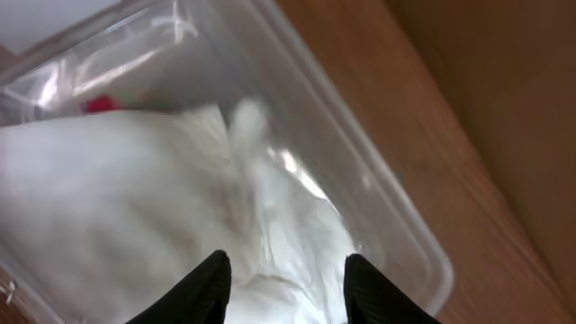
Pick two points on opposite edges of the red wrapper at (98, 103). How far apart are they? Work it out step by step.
Real size ≈ 2.1 cm
Endpoints: (86, 105), (113, 102)
Size in pixels = √((113 - 86)² + (105 - 102)²) = 27 px
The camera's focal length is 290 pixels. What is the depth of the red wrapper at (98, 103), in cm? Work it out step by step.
Distance from the camera = focal length · real size / size in pixels = 290 · 2.1 / 27 = 22.6 cm
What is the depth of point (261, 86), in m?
0.272
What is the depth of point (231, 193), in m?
0.264
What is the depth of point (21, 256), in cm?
21.9
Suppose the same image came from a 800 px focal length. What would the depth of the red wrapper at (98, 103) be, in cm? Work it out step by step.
Distance from the camera = focal length · real size / size in pixels = 800 · 2.1 / 27 = 62.2 cm
